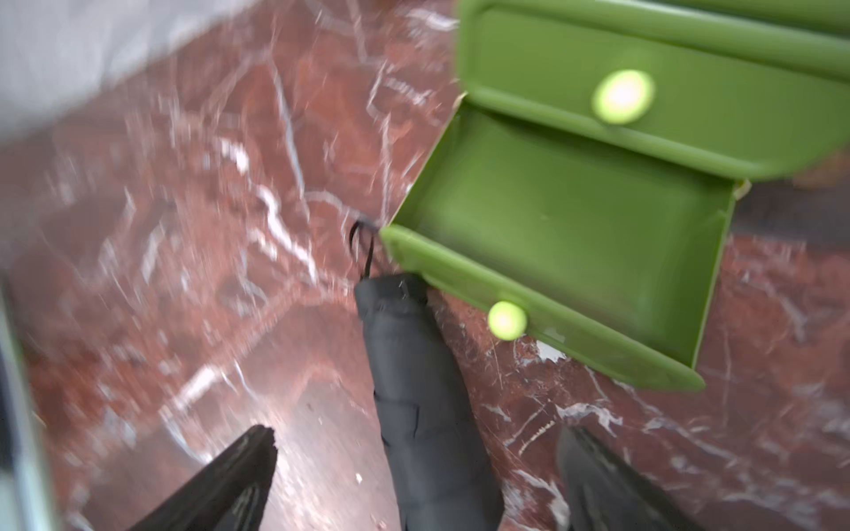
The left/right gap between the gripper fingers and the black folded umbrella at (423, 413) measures 0.4 centimetres to the right.
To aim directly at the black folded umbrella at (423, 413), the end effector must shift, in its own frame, down.
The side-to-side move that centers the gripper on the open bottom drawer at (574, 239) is 12.8 centimetres to the right.
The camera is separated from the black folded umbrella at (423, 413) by 16.9 centimetres.
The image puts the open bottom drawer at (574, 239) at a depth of 24.3 centimetres.
